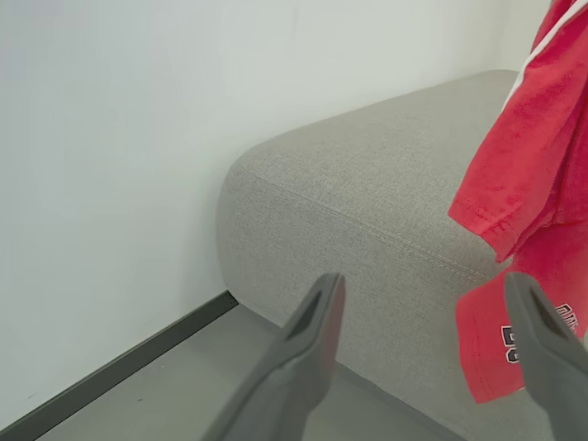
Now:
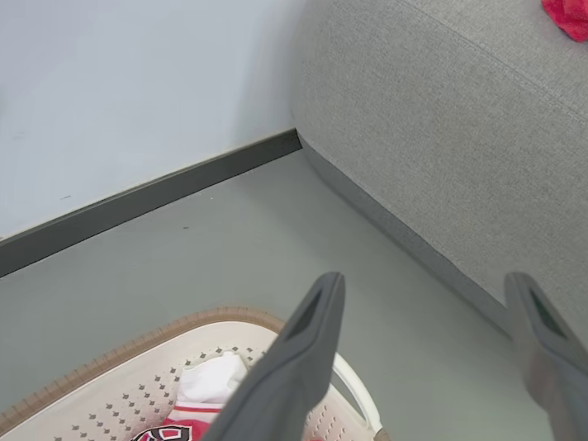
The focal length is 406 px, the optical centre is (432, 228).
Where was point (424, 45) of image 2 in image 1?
[307, 220]
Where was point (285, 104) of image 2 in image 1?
[217, 273]
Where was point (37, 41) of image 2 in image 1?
out of view
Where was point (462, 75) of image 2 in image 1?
[338, 239]
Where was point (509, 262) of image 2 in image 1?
[414, 377]
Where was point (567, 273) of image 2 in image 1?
[457, 379]
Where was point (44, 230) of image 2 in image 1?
[12, 431]
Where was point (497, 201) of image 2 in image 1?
[389, 330]
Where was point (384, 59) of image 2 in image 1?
[281, 234]
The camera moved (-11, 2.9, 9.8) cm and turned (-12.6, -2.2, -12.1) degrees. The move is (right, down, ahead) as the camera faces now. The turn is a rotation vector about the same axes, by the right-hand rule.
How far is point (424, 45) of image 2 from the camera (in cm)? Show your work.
In image 1: (307, 220)
Lens distortion: small
Corrected for the turn = (307, 220) rotated by (12.6, 2.2, 12.1) degrees = (334, 105)
Parallax in x = 334 - 424 = -90 px
Pixels from centre = 334 - 432 = -98 px
Depth = (focal length * move right - pixels from centre * move ahead) / parallax = (406 * (-11) - (-98) * 9.8) / (-90) = (-4466 - (-960.4)) / (-90) = -3505.6 / (-90) = 39.0 cm
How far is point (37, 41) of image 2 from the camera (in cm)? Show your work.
In image 1: out of view, so can't triangulate
Estimated depth: about 33.4 cm
